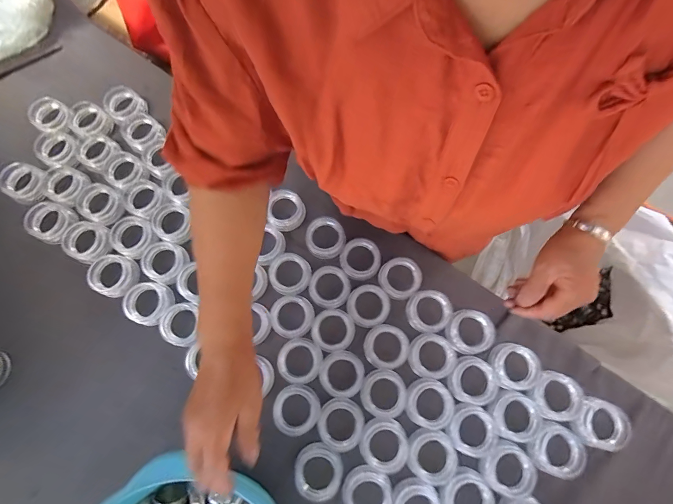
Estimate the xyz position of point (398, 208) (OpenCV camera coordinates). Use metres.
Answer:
(0.063, -0.044, 0.331)

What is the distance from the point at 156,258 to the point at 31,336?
0.304m

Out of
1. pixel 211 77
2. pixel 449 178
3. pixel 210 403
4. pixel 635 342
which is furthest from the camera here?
pixel 635 342

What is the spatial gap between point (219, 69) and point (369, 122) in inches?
4.48

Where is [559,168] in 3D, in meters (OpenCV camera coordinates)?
(0.166, -0.062, 0.245)

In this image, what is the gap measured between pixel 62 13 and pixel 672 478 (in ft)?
4.720

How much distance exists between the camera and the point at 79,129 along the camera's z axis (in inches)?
25.10

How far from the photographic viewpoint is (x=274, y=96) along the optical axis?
229 mm

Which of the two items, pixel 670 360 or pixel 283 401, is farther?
pixel 670 360

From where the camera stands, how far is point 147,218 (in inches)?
22.18

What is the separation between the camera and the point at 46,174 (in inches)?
23.46

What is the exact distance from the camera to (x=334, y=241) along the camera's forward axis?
600mm

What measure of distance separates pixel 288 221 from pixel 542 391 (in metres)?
0.472

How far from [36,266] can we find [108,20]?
860mm

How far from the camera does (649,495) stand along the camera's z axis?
0.474 meters

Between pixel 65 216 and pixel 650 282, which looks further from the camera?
pixel 650 282

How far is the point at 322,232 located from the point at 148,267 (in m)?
0.295

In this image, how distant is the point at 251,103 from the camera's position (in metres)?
0.258

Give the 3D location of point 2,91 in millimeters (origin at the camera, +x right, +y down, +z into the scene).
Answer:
(-693, -333, 682)

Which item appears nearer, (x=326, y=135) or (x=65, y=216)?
(x=326, y=135)

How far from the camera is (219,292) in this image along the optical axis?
0.323 meters

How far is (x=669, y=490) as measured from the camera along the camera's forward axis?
0.475 m

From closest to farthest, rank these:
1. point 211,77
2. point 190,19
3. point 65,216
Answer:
point 190,19, point 211,77, point 65,216
